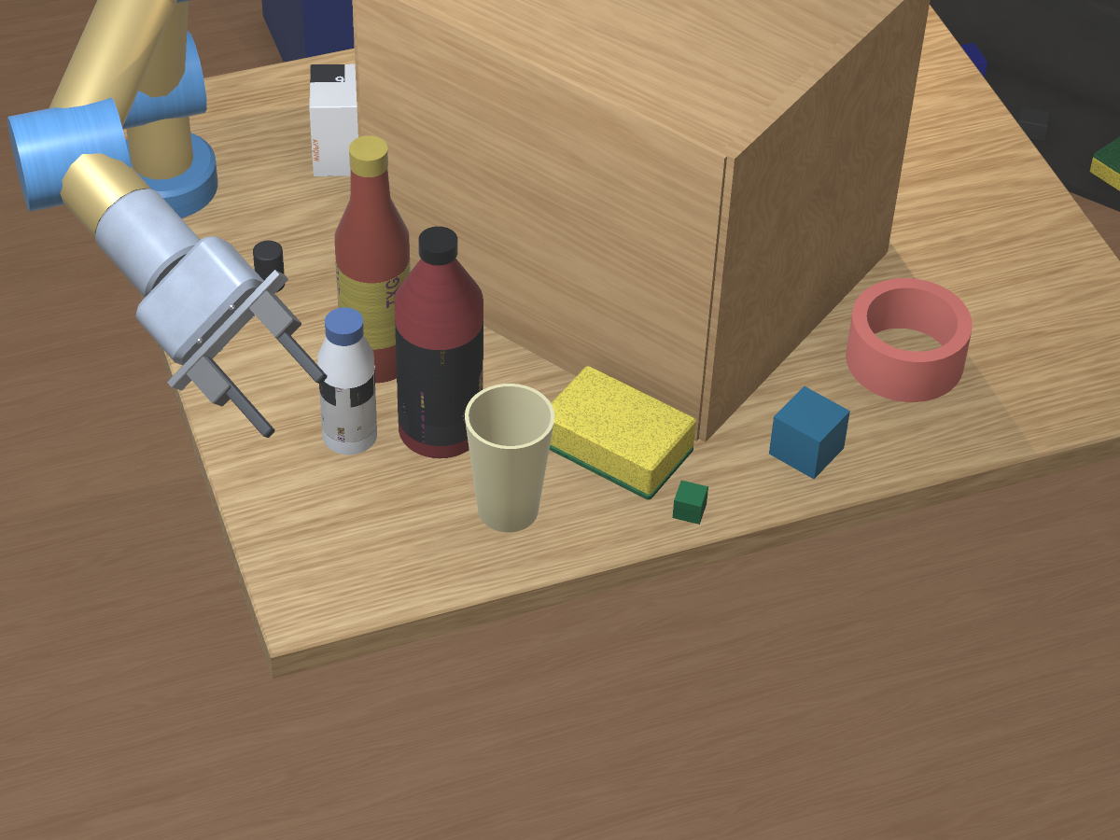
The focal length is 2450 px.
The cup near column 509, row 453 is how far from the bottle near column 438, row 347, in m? 0.11
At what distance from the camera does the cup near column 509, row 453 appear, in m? 1.86
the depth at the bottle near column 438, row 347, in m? 1.90
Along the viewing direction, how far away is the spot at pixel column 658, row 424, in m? 1.97
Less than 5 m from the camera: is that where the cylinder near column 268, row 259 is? yes
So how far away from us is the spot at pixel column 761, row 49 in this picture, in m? 1.88
